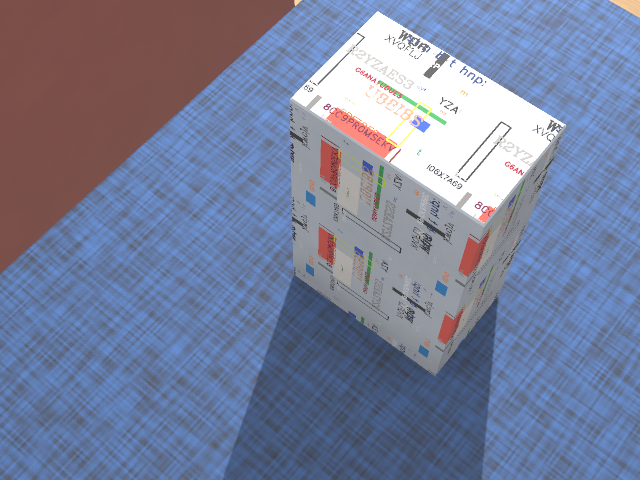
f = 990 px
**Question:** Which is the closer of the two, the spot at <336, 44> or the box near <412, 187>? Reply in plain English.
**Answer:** From the camera's viewpoint, the closer of the spot at <336, 44> and the box near <412, 187> is the box near <412, 187>.

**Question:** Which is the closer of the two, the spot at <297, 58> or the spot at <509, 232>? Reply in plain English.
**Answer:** From the camera's viewpoint, the closer of the spot at <297, 58> and the spot at <509, 232> is the spot at <509, 232>.

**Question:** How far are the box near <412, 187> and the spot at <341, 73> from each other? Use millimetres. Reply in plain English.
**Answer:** A string stretched from the box near <412, 187> to the spot at <341, 73> would measure 59 mm.

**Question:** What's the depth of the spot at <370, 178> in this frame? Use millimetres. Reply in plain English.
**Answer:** The distance between the lens and the spot at <370, 178> is 409 mm.

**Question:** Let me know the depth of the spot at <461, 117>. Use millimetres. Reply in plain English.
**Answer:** The camera sees the spot at <461, 117> at a depth of 402 mm.

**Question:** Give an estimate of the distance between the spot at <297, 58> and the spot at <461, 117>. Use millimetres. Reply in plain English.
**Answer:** The vector from the spot at <297, 58> to the spot at <461, 117> has a length of 239 mm.

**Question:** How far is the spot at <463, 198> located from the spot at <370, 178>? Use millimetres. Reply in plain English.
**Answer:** In the real scene, the spot at <463, 198> and the spot at <370, 178> are separated by 44 mm, point to point.

